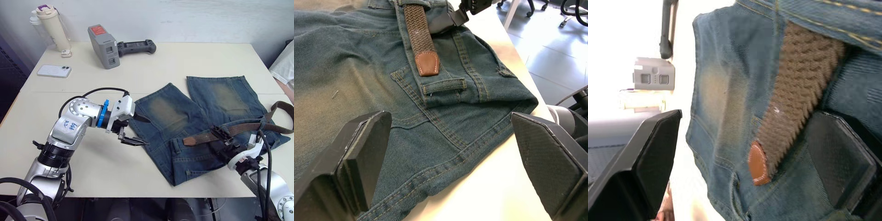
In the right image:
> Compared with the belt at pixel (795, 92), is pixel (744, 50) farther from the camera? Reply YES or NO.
YES
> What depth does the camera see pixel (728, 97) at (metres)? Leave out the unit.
0.202
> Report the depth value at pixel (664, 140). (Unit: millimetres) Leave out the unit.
74
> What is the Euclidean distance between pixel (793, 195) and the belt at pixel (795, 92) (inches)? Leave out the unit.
2.7
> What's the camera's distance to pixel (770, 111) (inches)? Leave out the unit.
4.6
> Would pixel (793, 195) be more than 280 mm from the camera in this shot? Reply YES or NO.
NO
